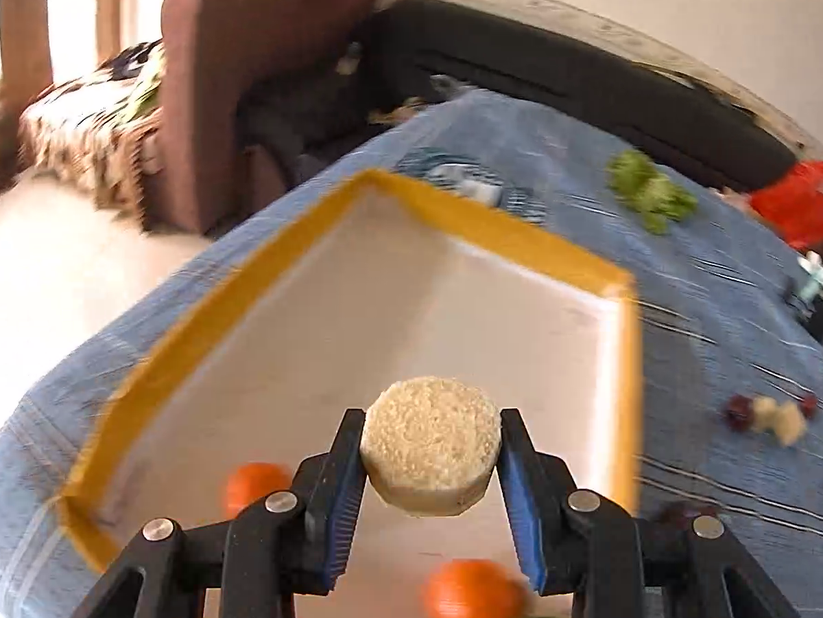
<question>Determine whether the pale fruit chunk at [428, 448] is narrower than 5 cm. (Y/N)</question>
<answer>Y</answer>
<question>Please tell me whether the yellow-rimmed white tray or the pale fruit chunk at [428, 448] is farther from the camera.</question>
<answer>yellow-rimmed white tray</answer>
